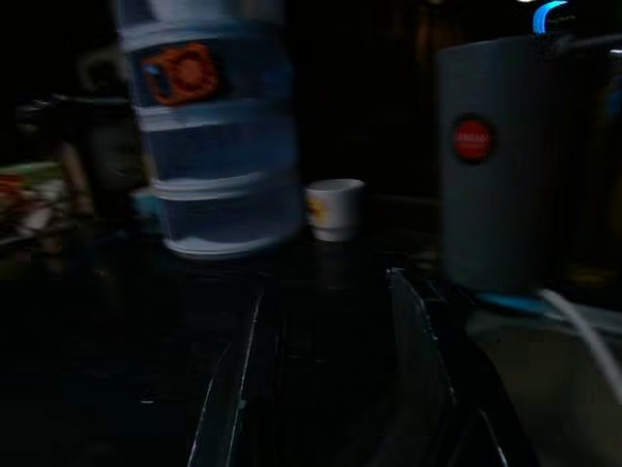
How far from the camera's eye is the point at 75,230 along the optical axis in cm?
81.5

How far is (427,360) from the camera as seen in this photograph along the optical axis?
0.264ft

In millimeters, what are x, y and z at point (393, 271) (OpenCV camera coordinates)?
(23, 12, 110)

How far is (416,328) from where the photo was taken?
9.0 centimetres

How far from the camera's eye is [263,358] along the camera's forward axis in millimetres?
77

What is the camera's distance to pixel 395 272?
110mm

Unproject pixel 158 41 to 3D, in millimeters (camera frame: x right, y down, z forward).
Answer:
(-181, -223, 465)

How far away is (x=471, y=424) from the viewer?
66 millimetres

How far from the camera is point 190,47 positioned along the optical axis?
1.512ft

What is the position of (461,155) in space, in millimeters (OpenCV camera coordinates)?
(144, -70, 375)

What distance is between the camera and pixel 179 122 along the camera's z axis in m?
0.51

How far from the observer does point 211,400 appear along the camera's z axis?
2.78 inches
